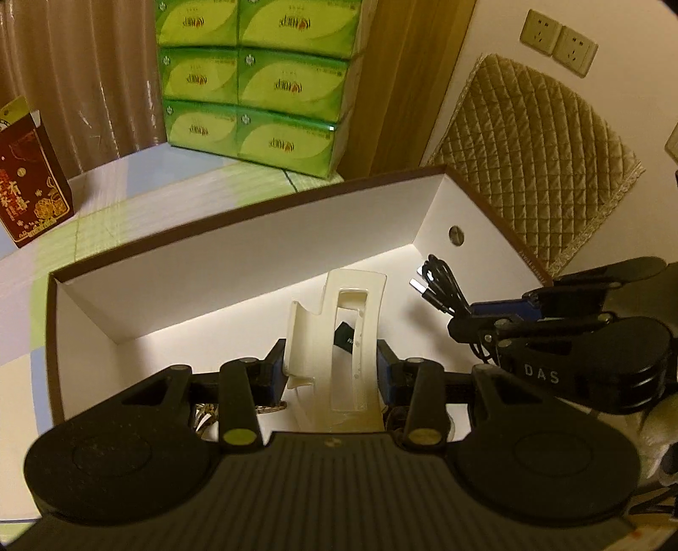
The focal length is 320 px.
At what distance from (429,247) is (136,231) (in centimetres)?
33.4

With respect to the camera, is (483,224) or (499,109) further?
(499,109)

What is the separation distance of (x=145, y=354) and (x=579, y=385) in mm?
305

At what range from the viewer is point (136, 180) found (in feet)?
1.20

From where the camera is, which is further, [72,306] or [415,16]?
[415,16]

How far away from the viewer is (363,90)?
0.56m

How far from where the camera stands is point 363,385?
136mm

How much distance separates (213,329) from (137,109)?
3.945 feet

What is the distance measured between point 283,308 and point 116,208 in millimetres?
263

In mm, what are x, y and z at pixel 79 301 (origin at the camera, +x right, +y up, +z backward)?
(-185, -22, -175)

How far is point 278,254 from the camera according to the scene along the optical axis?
253 millimetres

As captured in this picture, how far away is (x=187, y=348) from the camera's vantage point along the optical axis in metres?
0.25

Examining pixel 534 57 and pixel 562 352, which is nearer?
pixel 562 352

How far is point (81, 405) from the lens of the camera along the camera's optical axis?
13.4 centimetres

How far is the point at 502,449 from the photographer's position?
0.166ft

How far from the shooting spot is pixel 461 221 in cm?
27.6

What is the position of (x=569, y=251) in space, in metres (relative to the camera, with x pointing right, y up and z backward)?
(0.466, 0.039, -0.496)
